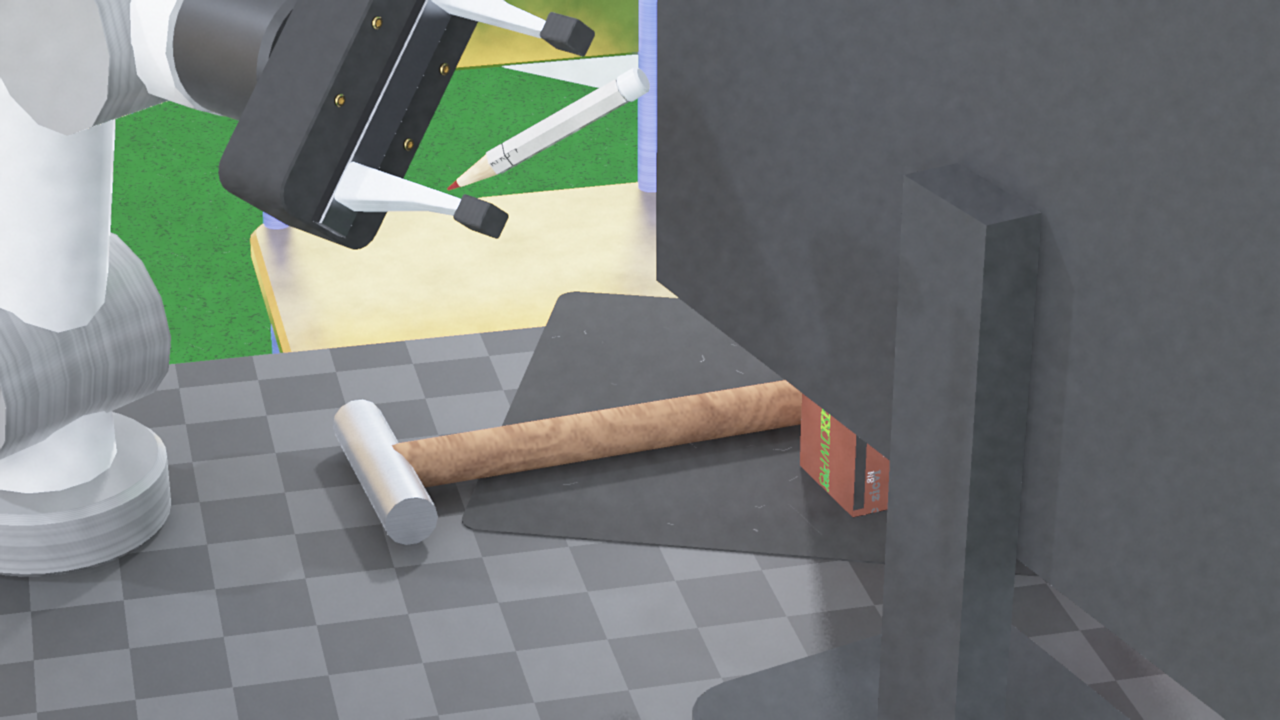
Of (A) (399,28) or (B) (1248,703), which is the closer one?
(B) (1248,703)

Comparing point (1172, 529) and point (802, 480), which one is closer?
point (1172, 529)

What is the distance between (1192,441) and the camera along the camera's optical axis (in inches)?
36.86

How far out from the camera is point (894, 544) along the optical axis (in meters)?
1.085

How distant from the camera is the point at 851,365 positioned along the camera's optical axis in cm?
113.9

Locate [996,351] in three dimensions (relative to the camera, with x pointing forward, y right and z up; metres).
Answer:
(1.003, 0.135, 0.003)

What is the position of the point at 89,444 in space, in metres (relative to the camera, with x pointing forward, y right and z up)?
(1.297, -0.270, -0.041)

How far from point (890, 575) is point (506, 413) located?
0.396 m

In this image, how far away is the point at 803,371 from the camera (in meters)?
1.178

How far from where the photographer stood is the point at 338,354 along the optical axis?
4.946ft

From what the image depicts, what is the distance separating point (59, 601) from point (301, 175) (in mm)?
336

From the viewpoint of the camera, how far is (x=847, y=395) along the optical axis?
1.147m

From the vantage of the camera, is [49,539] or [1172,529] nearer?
[1172,529]

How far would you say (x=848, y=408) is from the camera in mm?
1149

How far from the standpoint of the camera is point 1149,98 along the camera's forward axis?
916mm

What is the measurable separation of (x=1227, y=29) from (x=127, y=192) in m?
3.129

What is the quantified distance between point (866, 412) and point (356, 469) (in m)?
0.328
